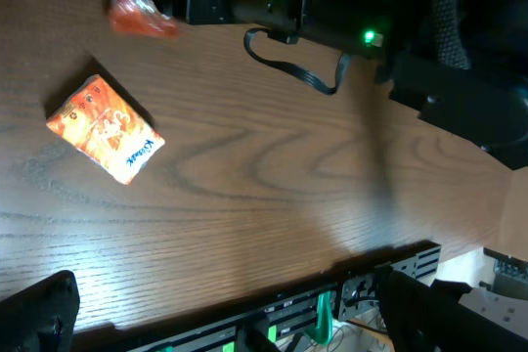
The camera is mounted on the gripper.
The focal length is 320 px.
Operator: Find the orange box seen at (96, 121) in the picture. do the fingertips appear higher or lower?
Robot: Lower.
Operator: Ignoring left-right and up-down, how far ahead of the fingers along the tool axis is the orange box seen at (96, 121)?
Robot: 155 mm.
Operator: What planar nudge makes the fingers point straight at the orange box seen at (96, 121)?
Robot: 96 mm left and 6 mm up.
